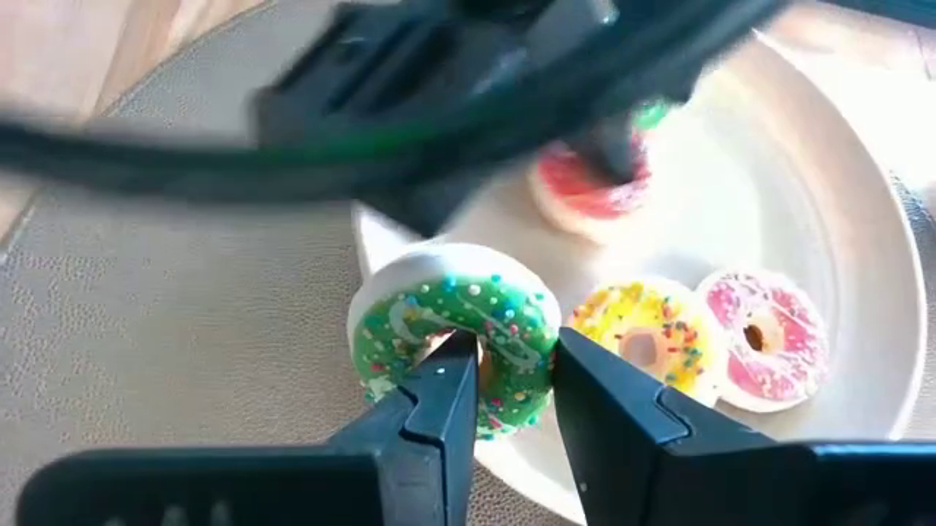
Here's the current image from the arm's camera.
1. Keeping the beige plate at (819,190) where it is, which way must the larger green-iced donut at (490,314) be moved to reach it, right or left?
right
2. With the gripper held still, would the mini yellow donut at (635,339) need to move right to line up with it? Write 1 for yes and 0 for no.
0
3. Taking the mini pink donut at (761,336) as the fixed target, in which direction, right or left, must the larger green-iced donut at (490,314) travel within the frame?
right
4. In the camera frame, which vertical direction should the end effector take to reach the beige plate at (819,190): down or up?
up
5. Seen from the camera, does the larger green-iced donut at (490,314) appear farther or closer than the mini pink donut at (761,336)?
closer
